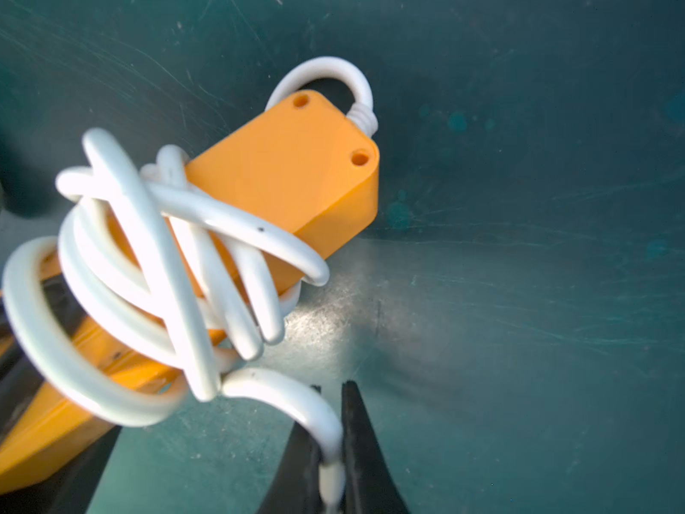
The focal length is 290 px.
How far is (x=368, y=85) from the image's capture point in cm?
12.1

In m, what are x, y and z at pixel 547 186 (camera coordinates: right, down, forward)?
(0.088, -0.029, 0.129)

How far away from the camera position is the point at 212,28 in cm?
12.7

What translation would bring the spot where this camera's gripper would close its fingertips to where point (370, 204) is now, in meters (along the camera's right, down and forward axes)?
(0.015, -0.065, 0.008)

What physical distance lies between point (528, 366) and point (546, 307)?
0.03 metres

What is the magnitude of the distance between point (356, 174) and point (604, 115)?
0.11 metres

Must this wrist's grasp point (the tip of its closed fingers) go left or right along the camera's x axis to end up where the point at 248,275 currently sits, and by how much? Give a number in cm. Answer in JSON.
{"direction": "left", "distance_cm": 2.1}

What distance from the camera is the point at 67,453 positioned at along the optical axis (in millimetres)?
84

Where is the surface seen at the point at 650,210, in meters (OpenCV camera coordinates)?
(0.127, -0.018, 0.126)

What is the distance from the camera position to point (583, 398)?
0.505ft

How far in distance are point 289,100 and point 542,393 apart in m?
0.18

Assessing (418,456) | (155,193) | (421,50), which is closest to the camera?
(155,193)

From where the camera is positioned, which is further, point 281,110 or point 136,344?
point 281,110

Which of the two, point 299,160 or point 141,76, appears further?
point 141,76

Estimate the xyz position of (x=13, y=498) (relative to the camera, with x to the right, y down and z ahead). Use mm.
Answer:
(-95, 65, 80)

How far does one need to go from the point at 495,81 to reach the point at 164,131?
159mm

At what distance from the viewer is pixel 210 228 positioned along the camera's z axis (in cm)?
7.5

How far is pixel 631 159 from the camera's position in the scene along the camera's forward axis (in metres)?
0.12

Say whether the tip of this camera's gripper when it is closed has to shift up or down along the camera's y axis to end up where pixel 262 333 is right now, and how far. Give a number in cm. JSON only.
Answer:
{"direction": "up", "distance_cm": 2.5}

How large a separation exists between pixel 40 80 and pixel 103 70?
4.3 centimetres

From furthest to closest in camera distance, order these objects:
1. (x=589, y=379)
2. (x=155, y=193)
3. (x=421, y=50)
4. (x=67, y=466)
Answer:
(x=589, y=379)
(x=421, y=50)
(x=67, y=466)
(x=155, y=193)

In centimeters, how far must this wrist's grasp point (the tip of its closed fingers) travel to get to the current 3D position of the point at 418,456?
11.4

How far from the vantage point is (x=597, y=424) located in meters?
0.16

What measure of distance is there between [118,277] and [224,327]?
1.17 inches

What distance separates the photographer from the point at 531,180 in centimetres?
12.9

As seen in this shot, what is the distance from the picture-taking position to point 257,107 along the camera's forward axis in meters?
0.13

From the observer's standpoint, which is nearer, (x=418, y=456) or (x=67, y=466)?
(x=67, y=466)
